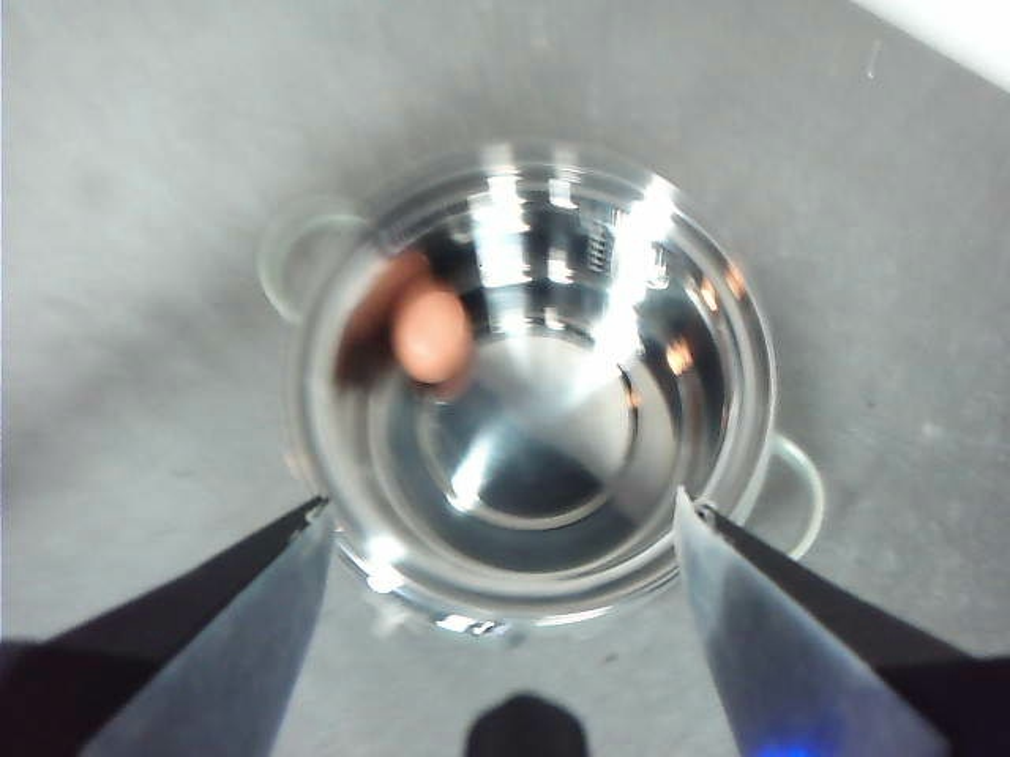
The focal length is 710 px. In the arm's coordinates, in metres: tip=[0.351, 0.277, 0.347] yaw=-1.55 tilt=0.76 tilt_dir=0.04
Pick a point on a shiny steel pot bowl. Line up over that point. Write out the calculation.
Shiny steel pot bowl: at (510, 500)
Where the gripper would land: (517, 602)
Gap right in the picture ≈ -0.005 m
Gap up in the picture ≈ 0.066 m
Picture right, in the arm's axes = (cos(yaw), sin(yaw)) = (cos(-1.55), sin(-1.55)) = (0.021, -1.000)
Picture up, in the arm's axes = (-sin(yaw), cos(yaw)) = (1.000, 0.021)
Move = gap right × picture right + gap up × picture up = -0.005 × (0.021, -1.000) + 0.066 × (1.000, 0.021) = (0.066, 0.006) m
New position = tip + move = (0.351, 0.277) + (0.066, 0.006) = (0.417, 0.283) m
Length of the move = √(0.066² + 0.006²) = 0.066 m
Already lined up (within 0.02 m)? 0.066 ≥ 0.02, so no
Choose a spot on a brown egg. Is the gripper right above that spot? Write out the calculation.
Brown egg: at (433, 339)
Where the gripper would land: (517, 602)
Gap right in the picture ≈ -0.048 m
Gap up in the picture ≈ 0.140 m
Picture right, in the arm's axes = (cos(yaw), sin(yaw)) = (cos(-1.55), sin(-1.55)) = (0.021, -1.000)
Picture up, in the arm's axes = (-sin(yaw), cos(yaw)) = (1.000, 0.021)
Move = gap right × picture right + gap up × picture up = -0.048 × (0.021, -1.000) + 0.140 × (1.000, 0.021) = (0.139, 0.051) m
New position = tip + move = (0.351, 0.277) + (0.139, 0.051) = (0.490, 0.328) m
Length of the move = √(0.139² + 0.051²) = 0.148 m
Lined up (within 0.02 m)? 0.148 ≥ 0.02, so no
